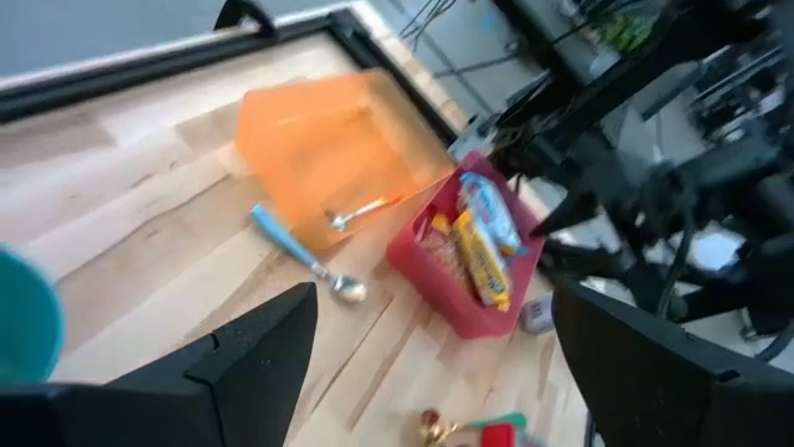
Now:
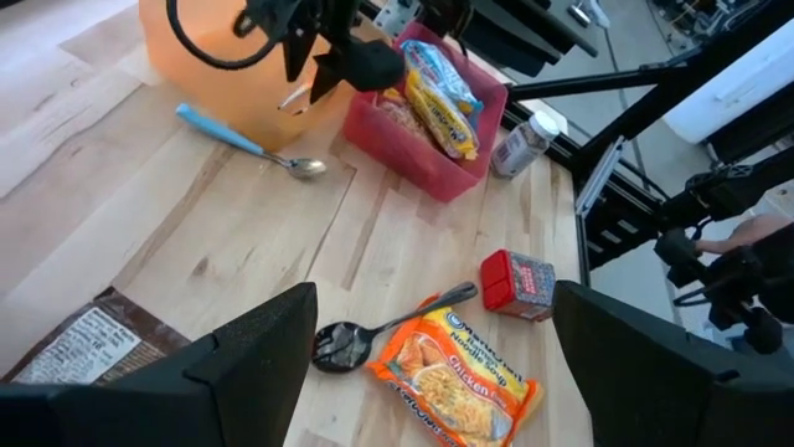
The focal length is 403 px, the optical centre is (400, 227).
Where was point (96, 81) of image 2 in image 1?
[192, 166]
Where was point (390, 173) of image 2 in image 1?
[423, 306]
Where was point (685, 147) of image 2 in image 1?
hidden
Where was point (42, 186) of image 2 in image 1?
[113, 263]
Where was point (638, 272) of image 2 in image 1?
hidden
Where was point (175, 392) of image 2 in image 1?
on the gripper
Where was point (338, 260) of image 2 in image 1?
[350, 393]
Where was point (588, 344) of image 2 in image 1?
on the gripper
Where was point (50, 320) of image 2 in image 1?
hidden
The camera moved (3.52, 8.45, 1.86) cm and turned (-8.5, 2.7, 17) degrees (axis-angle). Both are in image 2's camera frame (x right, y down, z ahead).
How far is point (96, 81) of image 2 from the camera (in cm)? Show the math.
In image 1: (192, 166)
Lens distortion: small
With the camera's turn undone = (192, 166) rotated by (8.5, -2.7, -17) degrees = (144, 172)
Parallax in y = 172 - 81 = 91 px
Pixels from centre = 172 - 227 = -55 px
Depth = (focal length * move down - pixels from centre * move ahead) / parallax = (403 * 8.45 - (-55) * 1.86) / 91 = (3405.35 - (-102.3)) / 91 = 3507.65 / 91 = 38.5 cm
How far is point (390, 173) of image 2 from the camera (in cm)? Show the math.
In image 1: (423, 306)
Lens distortion: small
With the camera's turn undone = (423, 306) rotated by (8.5, -2.7, -17) degrees = (417, 239)
Parallax in y = 239 - 173 = 66 px
Pixels from centre = 239 - 227 = 12 px
Depth = (focal length * move down - pixels from centre * move ahead) / parallax = (403 * 8.45 - 12 * 1.86) / 66 = (3405.35 - 22.32) / 66 = 3383.03 / 66 = 51.3 cm
